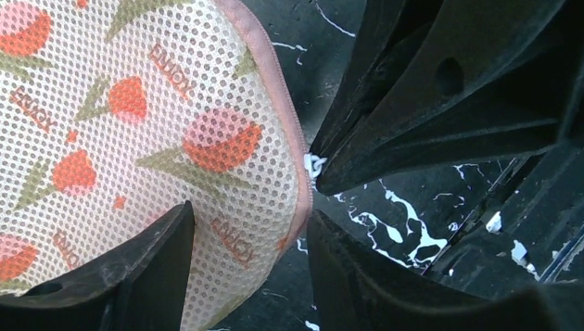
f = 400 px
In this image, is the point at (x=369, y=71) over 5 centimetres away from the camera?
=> yes
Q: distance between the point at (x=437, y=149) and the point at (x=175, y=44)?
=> 9.8 centimetres
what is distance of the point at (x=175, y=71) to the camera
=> 13.8 centimetres
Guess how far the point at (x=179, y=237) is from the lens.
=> 11.7 centimetres
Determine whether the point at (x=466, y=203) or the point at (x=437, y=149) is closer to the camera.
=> the point at (x=437, y=149)
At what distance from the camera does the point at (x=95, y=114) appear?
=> 15.3 centimetres
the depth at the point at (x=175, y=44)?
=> 13.7 centimetres
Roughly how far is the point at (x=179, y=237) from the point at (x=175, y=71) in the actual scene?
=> 5.9 centimetres
